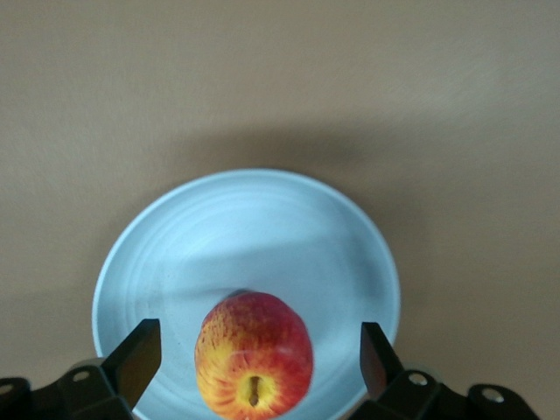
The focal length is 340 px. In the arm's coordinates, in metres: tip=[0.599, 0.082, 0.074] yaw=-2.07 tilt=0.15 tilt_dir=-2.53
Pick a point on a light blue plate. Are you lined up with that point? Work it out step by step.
Light blue plate: at (275, 232)
Spot straight below the gripper: (256, 306)
Offset right in the image ~ 0.017 m
Offset up in the image ~ 0.039 m
Image right, in the arm's axes = (cos(yaw), sin(yaw)) = (cos(-2.07), sin(-2.07)) = (-0.479, -0.878)
Image up, in the arm's axes = (-sin(yaw), cos(yaw)) = (0.878, -0.479)
Move = offset right * image right + offset up * image up = 0.017 * (-0.479, -0.878) + 0.039 * (0.878, -0.479) = (0.026, -0.034) m
Goal = tip + move = (0.599, 0.082) + (0.026, -0.034) = (0.625, 0.048) m
Length of the move = sqrt(0.026**2 + (-0.034)**2) = 0.043 m
Lined up (within 0.02 m)? 0.043 >= 0.02, so no
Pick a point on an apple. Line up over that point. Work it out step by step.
Apple: at (254, 352)
Spot straight below the gripper: (256, 306)
Offset right in the image ~ -0.003 m
Offset up in the image ~ -0.015 m
Image right, in the arm's axes = (cos(yaw), sin(yaw)) = (cos(-2.07), sin(-2.07)) = (-0.479, -0.878)
Image up, in the arm's axes = (-sin(yaw), cos(yaw)) = (0.878, -0.479)
Move = offset right * image right + offset up * image up = -0.003 * (-0.479, -0.878) + (-0.015) * (0.878, -0.479) = (-0.012, 0.010) m
Goal = tip + move = (0.599, 0.082) + (-0.012, 0.010) = (0.587, 0.092) m
Length of the move = sqrt((-0.012)**2 + 0.010**2) = 0.016 m
Already lined up (within 0.02 m)? 0.016 < 0.02, so yes
